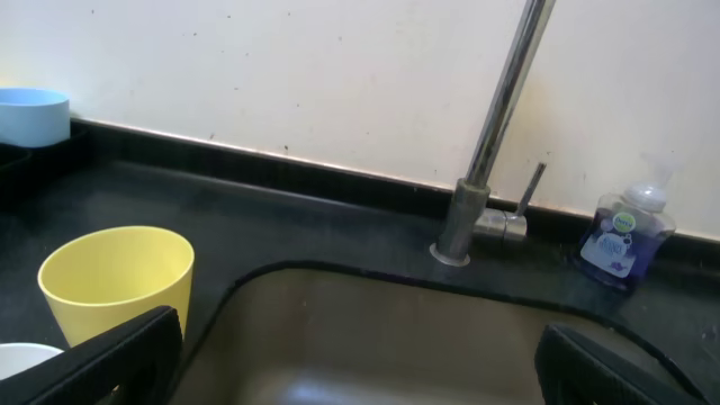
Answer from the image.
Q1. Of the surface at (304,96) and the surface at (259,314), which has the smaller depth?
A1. surface at (259,314)

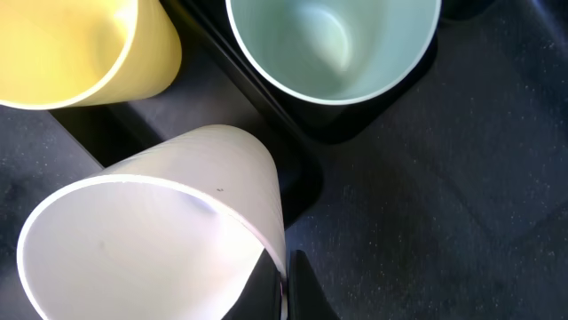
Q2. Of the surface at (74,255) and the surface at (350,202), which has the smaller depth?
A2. surface at (74,255)

